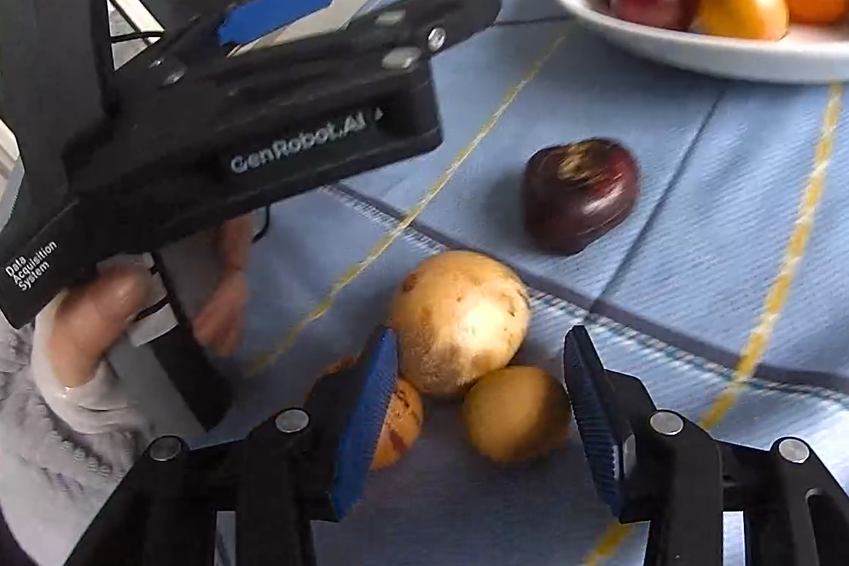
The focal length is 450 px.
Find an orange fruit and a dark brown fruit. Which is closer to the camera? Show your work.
Orange fruit: pixel (400, 419), depth ≈ 11.9 cm
Dark brown fruit: pixel (581, 192), depth ≈ 14.8 cm
Depths: 11.9 < 14.8
Closer to the camera: orange fruit
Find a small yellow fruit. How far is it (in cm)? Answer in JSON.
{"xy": [516, 414], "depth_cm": 10.7}
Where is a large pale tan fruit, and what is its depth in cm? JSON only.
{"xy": [459, 322], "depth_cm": 12.4}
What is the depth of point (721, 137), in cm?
15.4
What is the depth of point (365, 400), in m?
0.088
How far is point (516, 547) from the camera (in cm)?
9.8
